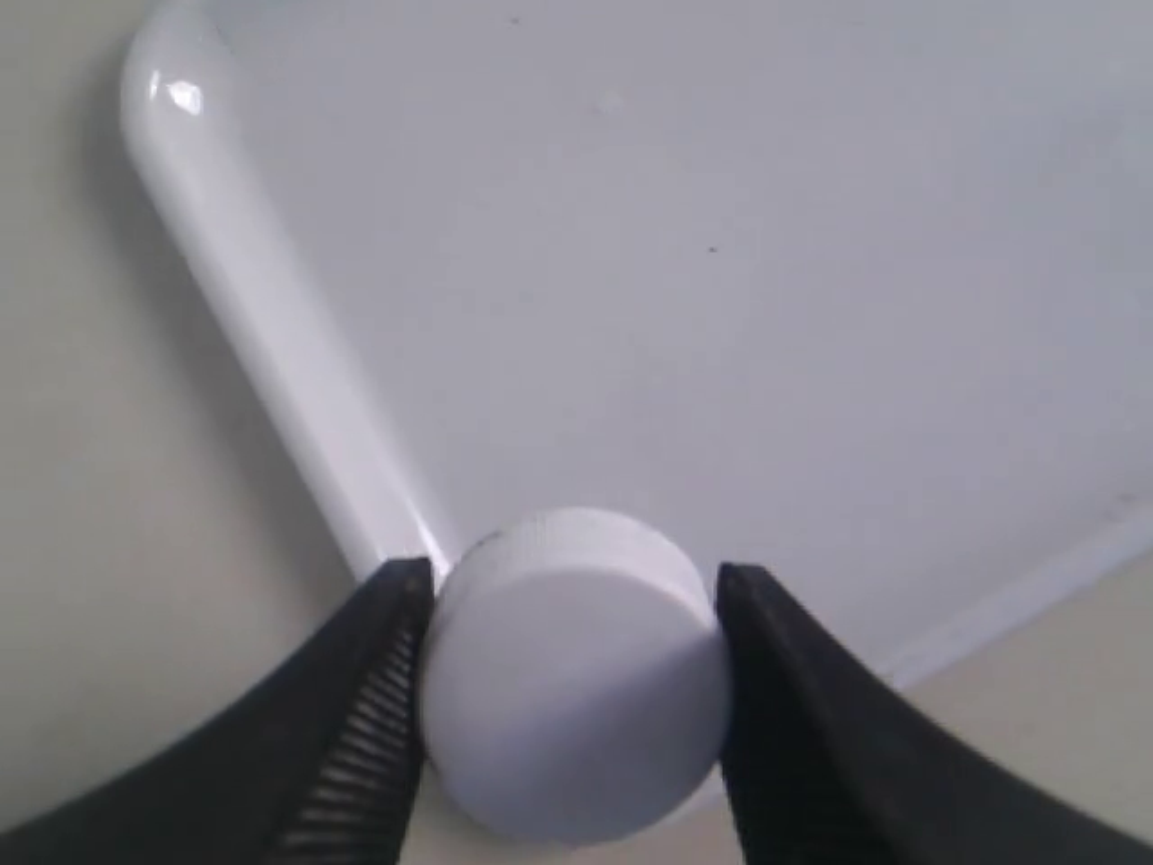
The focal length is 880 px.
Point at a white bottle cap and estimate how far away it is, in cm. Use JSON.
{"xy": [543, 613], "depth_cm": 9.8}
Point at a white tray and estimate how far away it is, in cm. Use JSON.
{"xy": [775, 280], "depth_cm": 18.8}
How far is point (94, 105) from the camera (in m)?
0.201
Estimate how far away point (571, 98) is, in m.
0.195
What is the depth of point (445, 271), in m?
0.192
